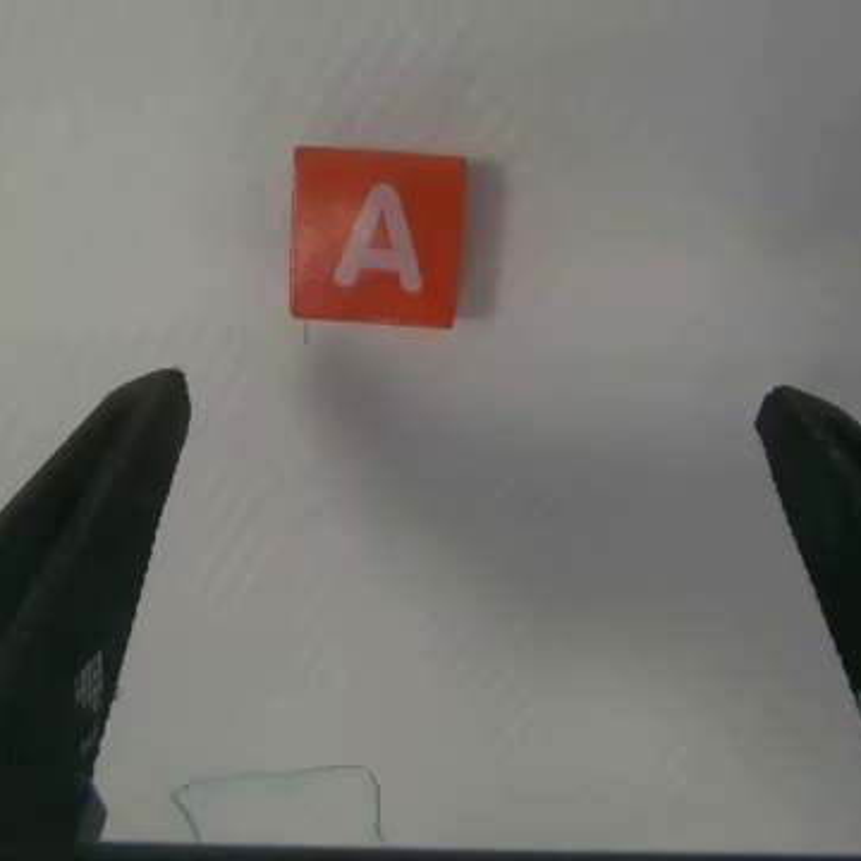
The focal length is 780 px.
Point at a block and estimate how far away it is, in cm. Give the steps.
Pixel: (379, 204)
Opposite edges: (292, 232), (460, 242)
Apparent size = √((460 - 292)² + (242 - 232)²) = 168 px
Actual size ≈ 2.9 cm
Depth = focal length · actual size / apparent size = 780 · 2.9 / 168 = 13.5 cm
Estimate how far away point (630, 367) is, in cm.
15.7
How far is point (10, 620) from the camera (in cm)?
8.0
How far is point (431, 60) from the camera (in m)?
0.142
